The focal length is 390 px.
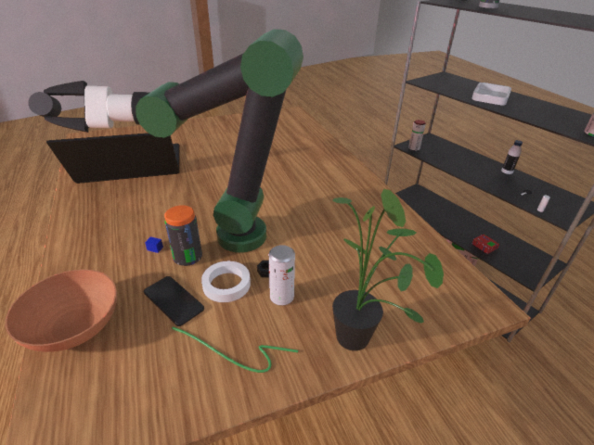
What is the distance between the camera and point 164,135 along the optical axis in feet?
3.02

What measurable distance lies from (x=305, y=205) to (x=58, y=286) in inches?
25.87

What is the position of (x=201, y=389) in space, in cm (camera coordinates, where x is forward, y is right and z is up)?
(68.9, -16.9, -29.7)

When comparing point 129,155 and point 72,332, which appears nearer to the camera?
point 72,332

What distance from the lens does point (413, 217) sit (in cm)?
112.5

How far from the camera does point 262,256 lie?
976 mm

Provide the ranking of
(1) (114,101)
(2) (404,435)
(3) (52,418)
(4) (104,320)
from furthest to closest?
(2) (404,435) > (1) (114,101) > (4) (104,320) > (3) (52,418)

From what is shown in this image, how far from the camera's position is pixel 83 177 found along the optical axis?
3.984ft

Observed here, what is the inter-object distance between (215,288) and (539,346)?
5.039ft

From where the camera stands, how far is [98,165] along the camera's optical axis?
1178mm

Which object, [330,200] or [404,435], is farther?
[404,435]

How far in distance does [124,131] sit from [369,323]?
130.7cm

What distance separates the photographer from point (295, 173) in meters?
1.31

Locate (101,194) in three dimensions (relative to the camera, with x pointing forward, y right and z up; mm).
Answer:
(1187, -597, 86)

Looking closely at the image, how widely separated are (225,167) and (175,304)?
0.62 metres

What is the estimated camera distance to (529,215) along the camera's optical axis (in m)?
2.48

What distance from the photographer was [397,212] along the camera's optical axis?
53.6cm
